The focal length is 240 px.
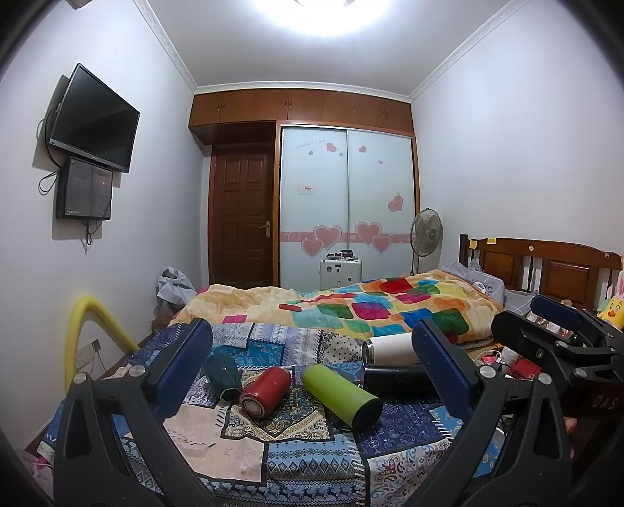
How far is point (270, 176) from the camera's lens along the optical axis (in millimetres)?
2801

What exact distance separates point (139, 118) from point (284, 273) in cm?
188.8

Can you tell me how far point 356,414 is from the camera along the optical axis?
28.8cm

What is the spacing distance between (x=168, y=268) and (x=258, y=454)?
1857mm

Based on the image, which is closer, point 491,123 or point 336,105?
point 491,123

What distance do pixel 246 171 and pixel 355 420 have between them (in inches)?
115.13

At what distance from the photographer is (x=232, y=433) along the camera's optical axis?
28.1 cm

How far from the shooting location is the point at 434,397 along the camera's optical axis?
0.36 m

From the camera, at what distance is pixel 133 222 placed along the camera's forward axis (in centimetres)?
132.6

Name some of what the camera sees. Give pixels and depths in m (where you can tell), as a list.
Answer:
- dark green cup [223,375]: 0.383 m
- fan [426,234]: 1.894 m
- patchwork cloth [273,449]: 0.257 m
- white case [341,271]: 2.003 m
- yellow tube [88,304]
- colourful checked quilt [390,308]: 1.020 m

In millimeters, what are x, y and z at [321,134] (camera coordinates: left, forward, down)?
(-93, 2271, -1202)

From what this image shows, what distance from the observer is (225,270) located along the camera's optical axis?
285.9 cm

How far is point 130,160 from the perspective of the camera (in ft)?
3.65

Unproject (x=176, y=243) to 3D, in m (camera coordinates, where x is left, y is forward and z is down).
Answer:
(1.330, 2.087, -0.073)

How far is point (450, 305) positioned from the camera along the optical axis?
974 millimetres

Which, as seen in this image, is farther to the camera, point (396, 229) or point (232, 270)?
point (232, 270)

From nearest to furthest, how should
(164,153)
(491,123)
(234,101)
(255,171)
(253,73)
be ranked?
(491,123), (164,153), (253,73), (234,101), (255,171)

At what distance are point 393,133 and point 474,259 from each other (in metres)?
1.60
